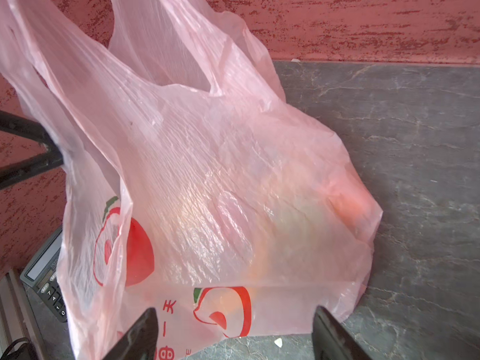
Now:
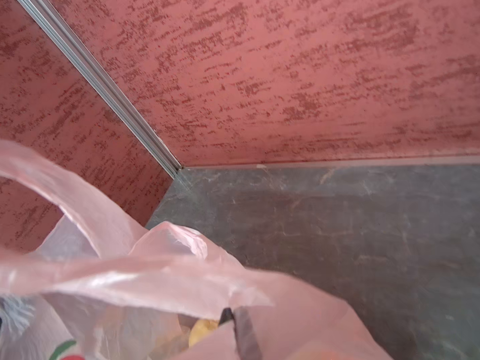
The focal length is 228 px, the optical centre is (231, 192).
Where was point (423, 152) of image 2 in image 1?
[466, 56]
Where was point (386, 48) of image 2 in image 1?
out of view
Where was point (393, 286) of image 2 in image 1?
[393, 158]
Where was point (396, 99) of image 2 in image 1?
out of view
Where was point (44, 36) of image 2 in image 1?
out of view
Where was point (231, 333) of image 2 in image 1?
moved
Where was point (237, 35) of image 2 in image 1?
out of view
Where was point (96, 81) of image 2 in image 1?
out of view
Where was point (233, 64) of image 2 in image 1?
out of view
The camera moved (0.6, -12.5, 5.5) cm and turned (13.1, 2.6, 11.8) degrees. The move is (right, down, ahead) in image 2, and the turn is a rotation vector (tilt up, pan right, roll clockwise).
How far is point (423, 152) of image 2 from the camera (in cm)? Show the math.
Match in image 1: (466, 56)
Lens distortion: small, but non-square pixels can throw off triangulation
Depth ≈ 36.7 cm
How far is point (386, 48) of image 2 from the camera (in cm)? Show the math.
Match in image 1: out of view, so can't triangulate
Depth ≈ 28.7 cm
